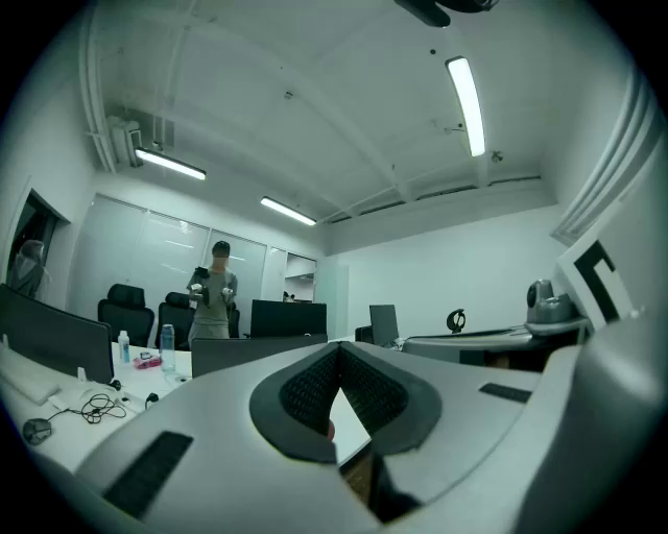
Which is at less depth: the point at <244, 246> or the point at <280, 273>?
The point at <244, 246>
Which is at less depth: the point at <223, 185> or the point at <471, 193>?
The point at <471, 193>
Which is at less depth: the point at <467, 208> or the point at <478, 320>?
The point at <478, 320>
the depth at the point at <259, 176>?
2.88 m
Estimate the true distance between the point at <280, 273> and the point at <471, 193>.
4.06 m
